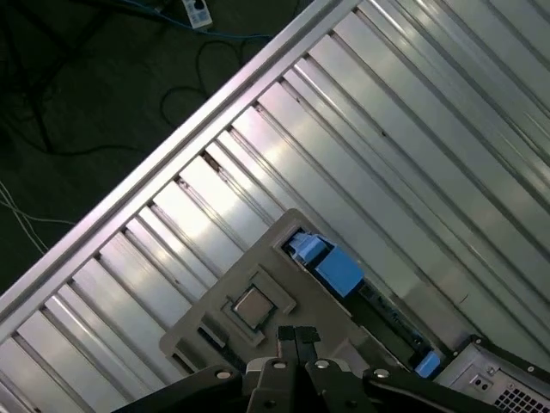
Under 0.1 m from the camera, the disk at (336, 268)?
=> no
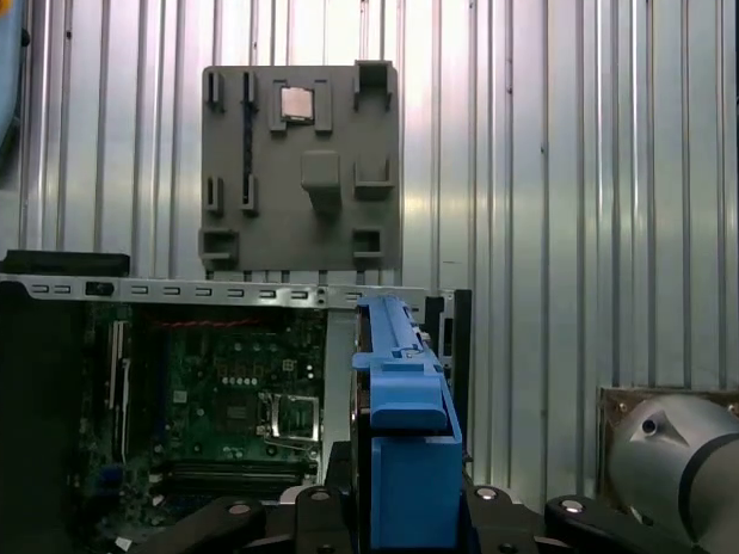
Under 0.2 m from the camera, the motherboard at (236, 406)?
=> no
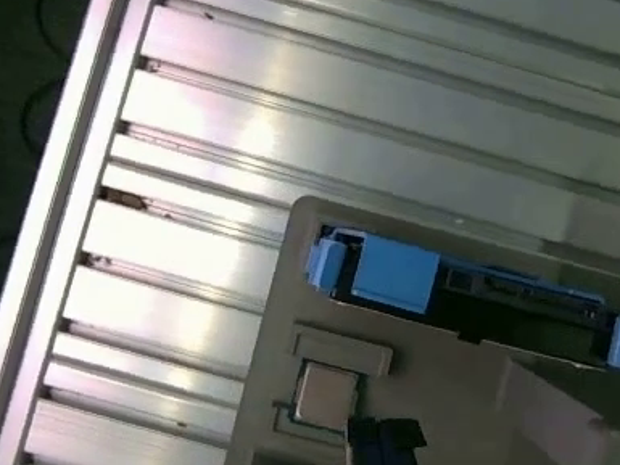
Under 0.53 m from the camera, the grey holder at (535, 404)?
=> yes
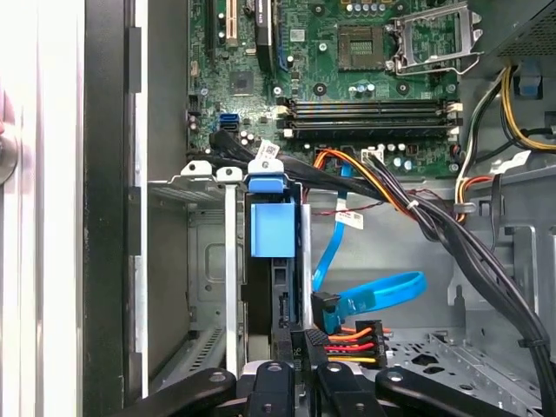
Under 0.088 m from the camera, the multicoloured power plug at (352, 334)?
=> no
